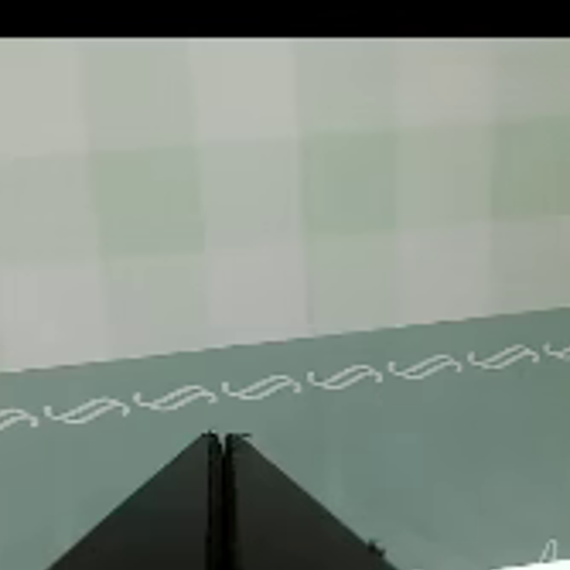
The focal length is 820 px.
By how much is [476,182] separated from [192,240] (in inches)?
4.51

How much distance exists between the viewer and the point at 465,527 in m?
0.356

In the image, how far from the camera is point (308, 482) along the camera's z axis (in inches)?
13.22

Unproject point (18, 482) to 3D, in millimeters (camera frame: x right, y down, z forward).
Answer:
(-103, 76, 307)

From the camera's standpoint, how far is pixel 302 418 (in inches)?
13.03

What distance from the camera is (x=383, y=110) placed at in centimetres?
31.9

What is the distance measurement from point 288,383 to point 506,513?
11.8 cm

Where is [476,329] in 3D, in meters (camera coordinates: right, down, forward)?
(0.079, 0.018, 0.343)

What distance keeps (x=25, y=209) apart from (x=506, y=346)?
201 millimetres

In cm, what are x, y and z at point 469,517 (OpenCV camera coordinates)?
(8.0, 10.1, 35.6)

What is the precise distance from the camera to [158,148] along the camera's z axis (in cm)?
30.1

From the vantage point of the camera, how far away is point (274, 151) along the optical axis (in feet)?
1.021

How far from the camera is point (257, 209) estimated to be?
31.3 centimetres

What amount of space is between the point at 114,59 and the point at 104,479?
0.158m

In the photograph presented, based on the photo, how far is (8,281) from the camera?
295 mm

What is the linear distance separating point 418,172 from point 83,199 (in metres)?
0.128

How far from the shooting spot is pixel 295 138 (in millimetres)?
312

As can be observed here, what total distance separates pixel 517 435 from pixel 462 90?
14.6cm
